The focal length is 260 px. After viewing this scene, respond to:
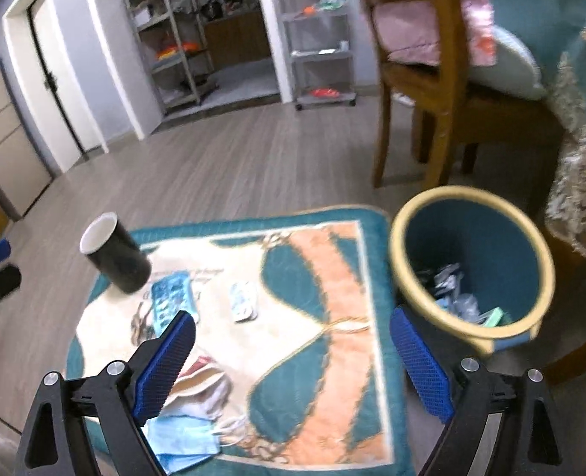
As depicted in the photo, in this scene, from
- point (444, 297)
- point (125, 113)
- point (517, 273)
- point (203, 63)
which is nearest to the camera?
point (517, 273)

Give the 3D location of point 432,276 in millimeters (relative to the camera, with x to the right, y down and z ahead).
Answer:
(256, 71, 435)

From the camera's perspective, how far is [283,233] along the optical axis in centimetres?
40.9

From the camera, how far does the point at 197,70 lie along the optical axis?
2.076 m

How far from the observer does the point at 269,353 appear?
0.288m

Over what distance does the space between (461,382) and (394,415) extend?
207mm

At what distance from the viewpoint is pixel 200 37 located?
1.857 metres

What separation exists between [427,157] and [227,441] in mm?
990

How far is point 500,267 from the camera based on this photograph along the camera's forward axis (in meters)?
0.362

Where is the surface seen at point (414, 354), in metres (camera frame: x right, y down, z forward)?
(0.046, 0.044, 0.085)

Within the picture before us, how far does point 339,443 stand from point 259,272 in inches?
9.82

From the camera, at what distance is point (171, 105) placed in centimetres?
188.3

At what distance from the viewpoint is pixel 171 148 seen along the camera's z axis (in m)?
1.370

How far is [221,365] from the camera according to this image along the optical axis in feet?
0.933

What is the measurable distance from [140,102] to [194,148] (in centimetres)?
90.6

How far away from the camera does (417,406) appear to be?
38.2cm

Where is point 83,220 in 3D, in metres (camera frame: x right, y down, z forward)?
(-1.090, -0.092, 1.053)

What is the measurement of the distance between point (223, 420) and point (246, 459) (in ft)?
0.176

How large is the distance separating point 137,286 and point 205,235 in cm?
14.9

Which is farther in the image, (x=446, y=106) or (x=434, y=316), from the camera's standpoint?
(x=446, y=106)

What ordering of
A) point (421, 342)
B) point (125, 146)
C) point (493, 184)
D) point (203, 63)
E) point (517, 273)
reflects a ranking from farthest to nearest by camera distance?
point (203, 63), point (125, 146), point (493, 184), point (517, 273), point (421, 342)

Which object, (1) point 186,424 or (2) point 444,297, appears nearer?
(1) point 186,424

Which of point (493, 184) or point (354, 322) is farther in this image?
point (493, 184)
